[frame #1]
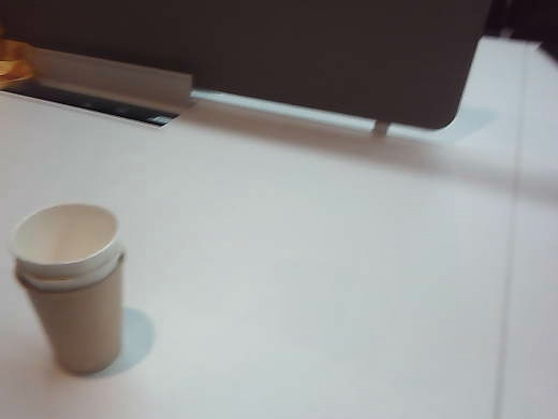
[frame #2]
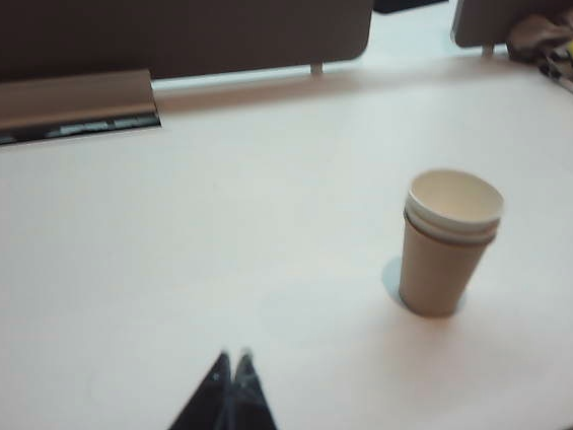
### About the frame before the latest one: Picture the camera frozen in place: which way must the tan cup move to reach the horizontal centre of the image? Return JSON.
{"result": "right"}

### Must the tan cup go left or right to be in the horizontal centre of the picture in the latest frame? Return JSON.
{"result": "left"}

